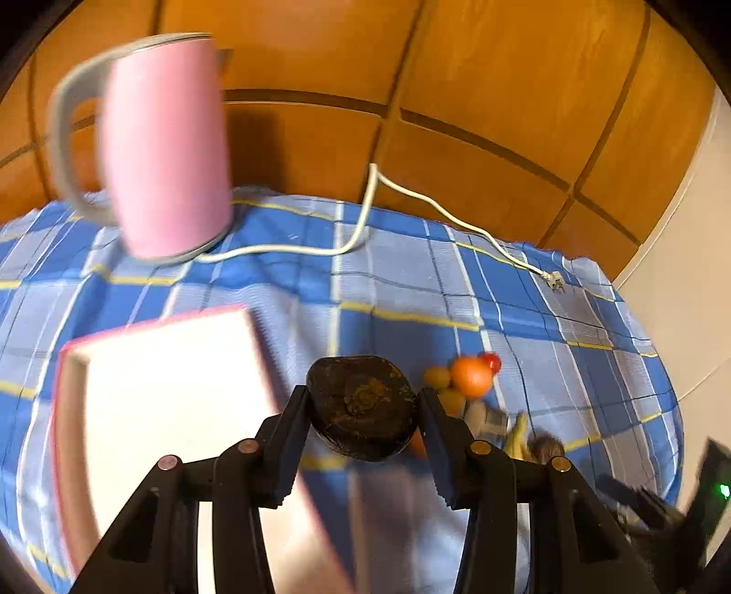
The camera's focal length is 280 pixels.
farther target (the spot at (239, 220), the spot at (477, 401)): The spot at (239, 220)
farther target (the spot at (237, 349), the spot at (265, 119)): The spot at (265, 119)
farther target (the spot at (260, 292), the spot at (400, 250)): The spot at (400, 250)
